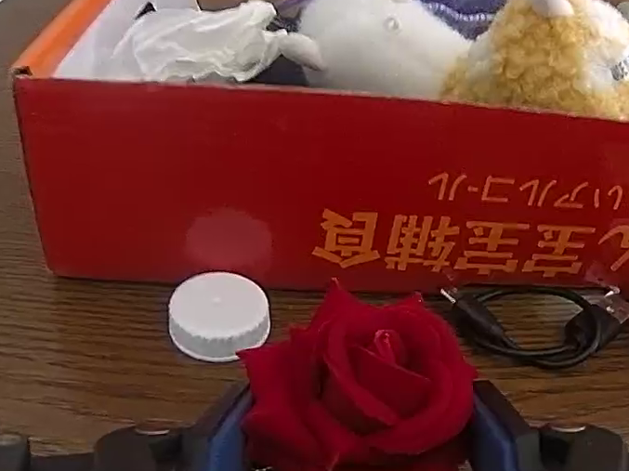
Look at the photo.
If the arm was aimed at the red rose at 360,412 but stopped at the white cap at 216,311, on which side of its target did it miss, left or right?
Left
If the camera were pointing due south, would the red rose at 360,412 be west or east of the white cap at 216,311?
West
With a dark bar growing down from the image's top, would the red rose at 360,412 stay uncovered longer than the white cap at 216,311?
Yes
